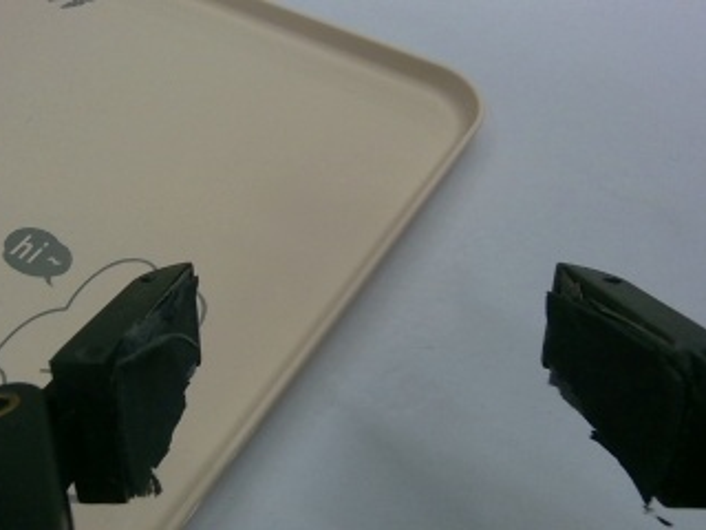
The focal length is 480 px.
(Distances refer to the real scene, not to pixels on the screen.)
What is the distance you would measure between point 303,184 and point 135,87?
110 millimetres

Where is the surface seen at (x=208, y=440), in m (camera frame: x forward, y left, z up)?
(0.145, 0.044, -0.054)

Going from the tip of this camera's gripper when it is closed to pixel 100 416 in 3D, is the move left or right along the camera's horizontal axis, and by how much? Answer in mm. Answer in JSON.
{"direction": "left", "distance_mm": 38}

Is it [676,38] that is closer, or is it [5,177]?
[5,177]

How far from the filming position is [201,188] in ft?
0.659

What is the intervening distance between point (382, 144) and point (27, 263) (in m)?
0.154

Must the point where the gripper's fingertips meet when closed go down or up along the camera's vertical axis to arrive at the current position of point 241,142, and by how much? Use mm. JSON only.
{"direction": "up", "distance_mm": 62}

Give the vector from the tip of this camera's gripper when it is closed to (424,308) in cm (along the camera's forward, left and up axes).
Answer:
(6.4, -2.3, -0.9)

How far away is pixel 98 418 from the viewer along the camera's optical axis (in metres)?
0.064

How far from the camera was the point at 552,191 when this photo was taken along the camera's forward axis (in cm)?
21.2

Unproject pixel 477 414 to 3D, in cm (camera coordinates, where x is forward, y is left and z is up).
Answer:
(15.6, -4.0, -4.8)

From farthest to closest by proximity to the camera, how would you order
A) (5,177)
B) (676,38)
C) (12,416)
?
(676,38) > (5,177) > (12,416)

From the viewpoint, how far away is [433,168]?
0.698ft

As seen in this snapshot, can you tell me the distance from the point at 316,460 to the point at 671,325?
106mm

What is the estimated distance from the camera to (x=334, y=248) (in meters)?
0.187

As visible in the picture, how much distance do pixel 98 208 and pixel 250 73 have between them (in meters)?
0.106

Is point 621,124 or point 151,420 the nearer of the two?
point 151,420

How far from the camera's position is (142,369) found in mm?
71

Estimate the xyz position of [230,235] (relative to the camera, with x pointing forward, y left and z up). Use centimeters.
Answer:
(18.8, 4.9, 1.2)

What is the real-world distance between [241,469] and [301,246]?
83 mm

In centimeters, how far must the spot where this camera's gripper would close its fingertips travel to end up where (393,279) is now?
7.1

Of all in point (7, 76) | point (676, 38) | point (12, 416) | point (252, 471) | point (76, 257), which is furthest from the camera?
point (676, 38)

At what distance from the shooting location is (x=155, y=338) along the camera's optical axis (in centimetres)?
7.7

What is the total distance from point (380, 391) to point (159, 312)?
9.5cm

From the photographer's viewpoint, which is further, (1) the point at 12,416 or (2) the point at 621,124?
(2) the point at 621,124

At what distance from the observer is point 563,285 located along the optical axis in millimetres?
95

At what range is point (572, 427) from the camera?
15.5cm
